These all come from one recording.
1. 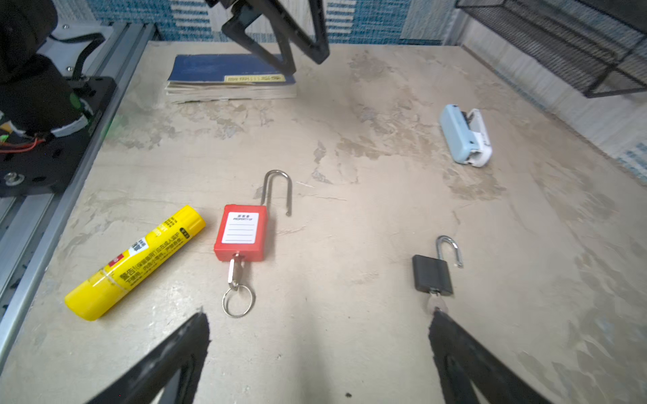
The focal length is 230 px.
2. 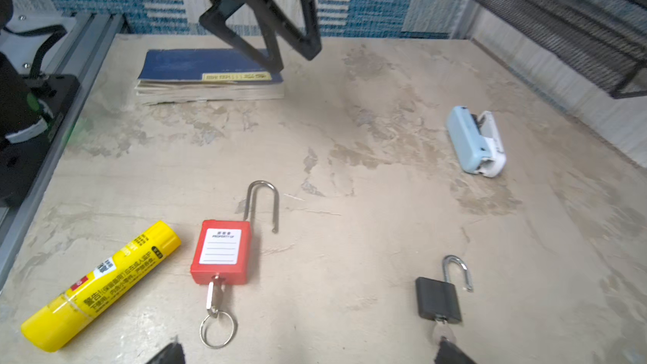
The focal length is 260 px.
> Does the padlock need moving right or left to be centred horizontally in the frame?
left
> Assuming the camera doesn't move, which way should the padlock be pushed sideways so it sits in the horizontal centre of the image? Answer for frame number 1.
left
